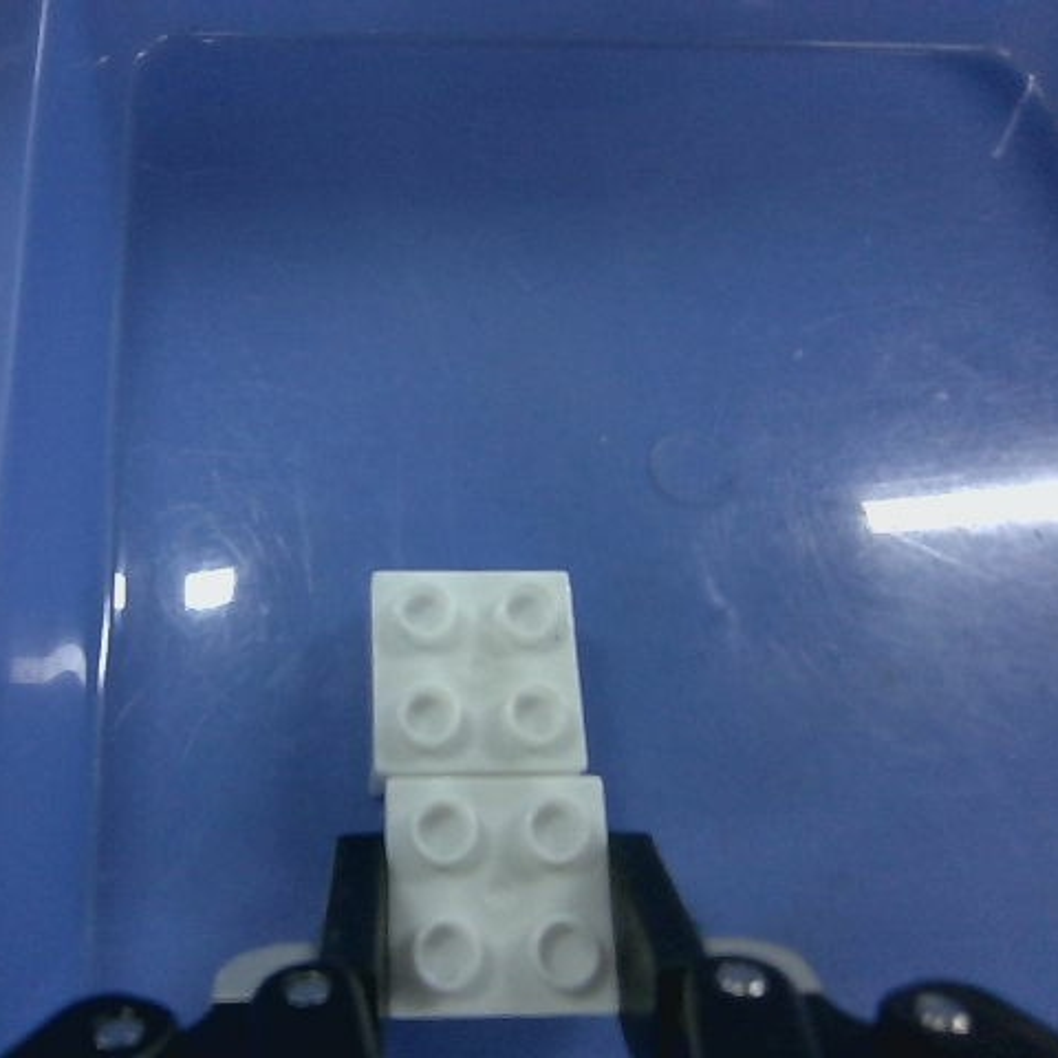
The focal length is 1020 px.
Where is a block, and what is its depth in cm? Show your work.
Pixel: (499, 880)
Edges: (499, 778), (502, 1013)
Apparent span = √((502 - 499)² + (1013 - 778)²) = 235 px
True span ≈ 3.0 cm
Depth = focal length × true span / apparent span = 1020 × 3.0 / 235 = 13.0 cm
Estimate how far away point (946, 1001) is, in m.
0.104
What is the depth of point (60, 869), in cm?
15.3
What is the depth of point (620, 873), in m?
0.142
